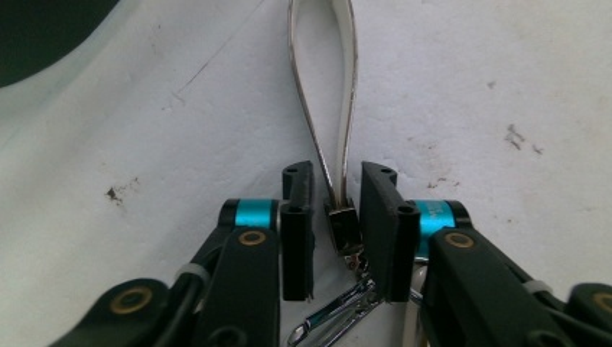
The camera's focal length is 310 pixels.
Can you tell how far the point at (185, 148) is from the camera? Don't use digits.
eleven centimetres
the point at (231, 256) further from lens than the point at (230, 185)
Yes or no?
no
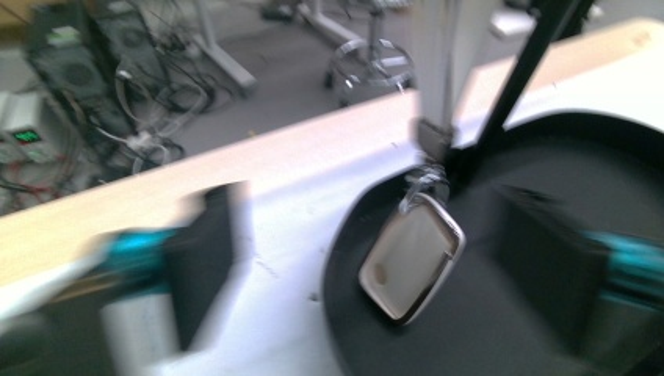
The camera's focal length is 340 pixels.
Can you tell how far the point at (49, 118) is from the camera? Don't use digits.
one hundred twenty-one centimetres
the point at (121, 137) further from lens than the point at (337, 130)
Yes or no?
yes
